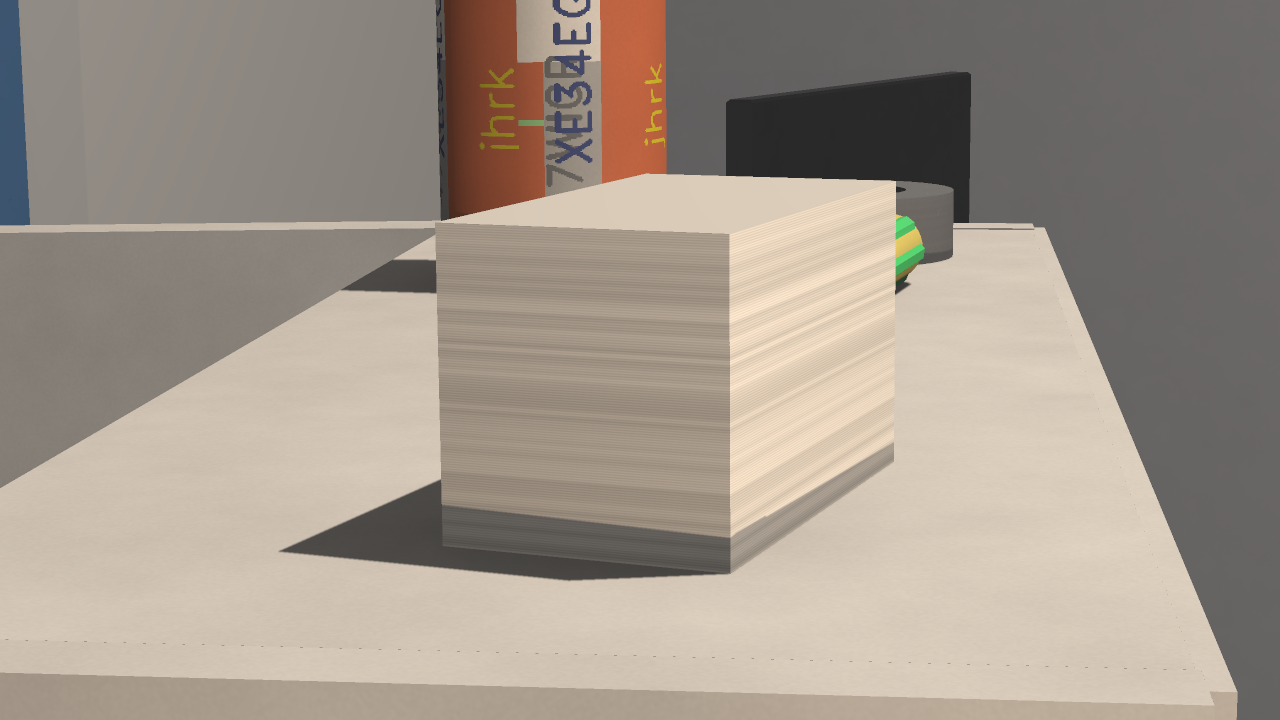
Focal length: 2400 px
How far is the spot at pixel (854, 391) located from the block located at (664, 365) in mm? Between the spot at pixel (854, 391) and the block located at (664, 365), the distance is 61 millimeters.
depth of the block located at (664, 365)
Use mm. The image puts the block located at (664, 365) at a depth of 342 millimeters.
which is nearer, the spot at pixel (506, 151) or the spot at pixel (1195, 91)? In the comparison between the spot at pixel (506, 151) and the spot at pixel (1195, 91), the closer to the camera is the spot at pixel (506, 151).
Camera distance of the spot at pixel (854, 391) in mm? The camera sees the spot at pixel (854, 391) at a depth of 393 millimeters.
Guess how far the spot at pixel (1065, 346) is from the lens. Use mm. The range from the camera to the spot at pixel (1065, 346) is 535 millimeters.
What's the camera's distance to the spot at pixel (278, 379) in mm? The spot at pixel (278, 379) appears at a camera distance of 503 millimeters.
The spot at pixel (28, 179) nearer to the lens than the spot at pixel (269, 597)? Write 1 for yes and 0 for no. 0
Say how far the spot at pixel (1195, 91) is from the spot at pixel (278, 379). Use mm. The vector from the spot at pixel (1195, 91) to the spot at pixel (278, 379) has a length of 3145 millimeters.
